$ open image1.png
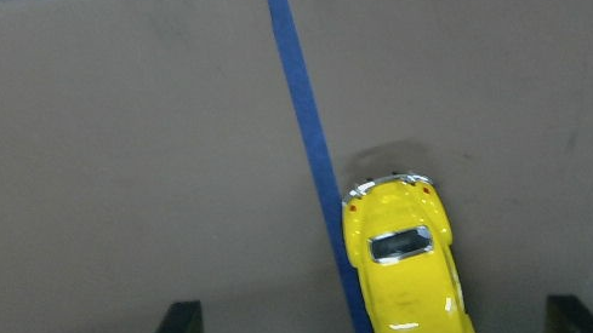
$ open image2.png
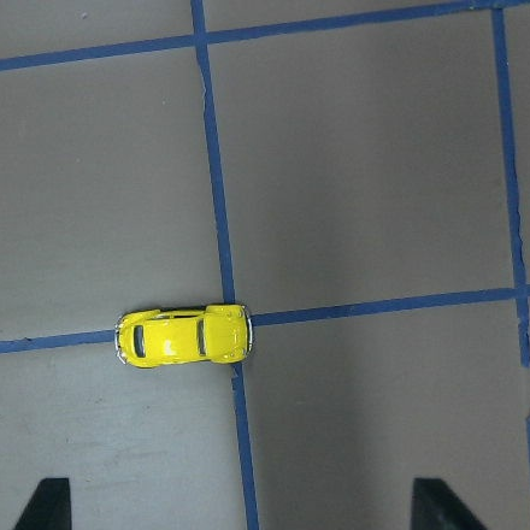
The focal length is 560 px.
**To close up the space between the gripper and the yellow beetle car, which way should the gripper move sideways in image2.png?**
Left.

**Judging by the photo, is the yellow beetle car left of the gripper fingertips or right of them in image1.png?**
Right.

